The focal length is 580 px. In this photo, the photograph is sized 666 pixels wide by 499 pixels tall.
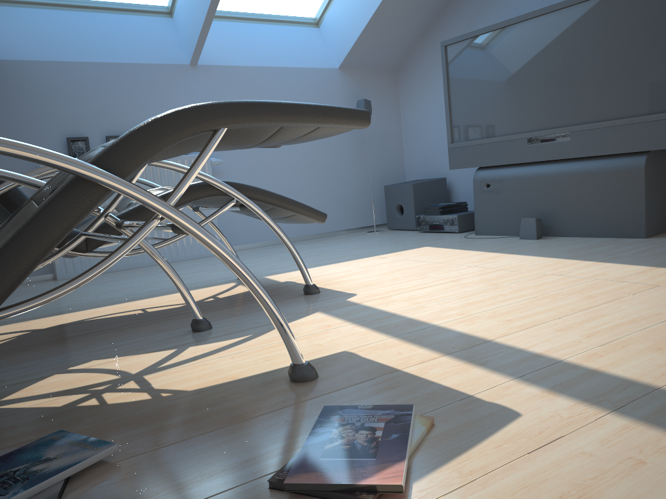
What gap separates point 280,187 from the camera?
4.97 meters

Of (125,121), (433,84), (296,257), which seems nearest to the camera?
(296,257)

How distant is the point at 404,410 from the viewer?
1153mm

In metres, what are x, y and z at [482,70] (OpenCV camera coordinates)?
(1.05, -1.26, 4.05)

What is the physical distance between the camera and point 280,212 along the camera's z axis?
2708 mm

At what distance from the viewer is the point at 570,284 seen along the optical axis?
7.51 feet

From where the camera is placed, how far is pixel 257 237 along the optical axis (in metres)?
4.88

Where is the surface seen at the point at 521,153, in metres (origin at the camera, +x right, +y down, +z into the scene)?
(1.27, -0.65, 3.89)

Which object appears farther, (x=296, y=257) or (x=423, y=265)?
(x=423, y=265)

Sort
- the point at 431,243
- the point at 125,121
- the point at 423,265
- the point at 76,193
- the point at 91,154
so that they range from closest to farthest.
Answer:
1. the point at 76,193
2. the point at 91,154
3. the point at 423,265
4. the point at 431,243
5. the point at 125,121

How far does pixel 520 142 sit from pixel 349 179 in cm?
184

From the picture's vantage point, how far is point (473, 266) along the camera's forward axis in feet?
9.54

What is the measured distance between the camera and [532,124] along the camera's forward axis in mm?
3807

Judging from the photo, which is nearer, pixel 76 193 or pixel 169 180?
pixel 76 193

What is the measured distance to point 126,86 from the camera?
167 inches

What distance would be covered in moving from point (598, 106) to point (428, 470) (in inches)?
123

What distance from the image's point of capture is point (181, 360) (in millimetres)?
1754

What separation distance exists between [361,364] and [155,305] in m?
1.47

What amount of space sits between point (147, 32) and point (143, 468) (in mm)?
4133

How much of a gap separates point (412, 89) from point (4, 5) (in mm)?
3360

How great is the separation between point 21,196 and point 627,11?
3.22 meters

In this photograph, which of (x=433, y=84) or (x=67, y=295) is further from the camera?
(x=433, y=84)

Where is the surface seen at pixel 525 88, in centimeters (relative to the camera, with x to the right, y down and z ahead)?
(127, -107, 381)
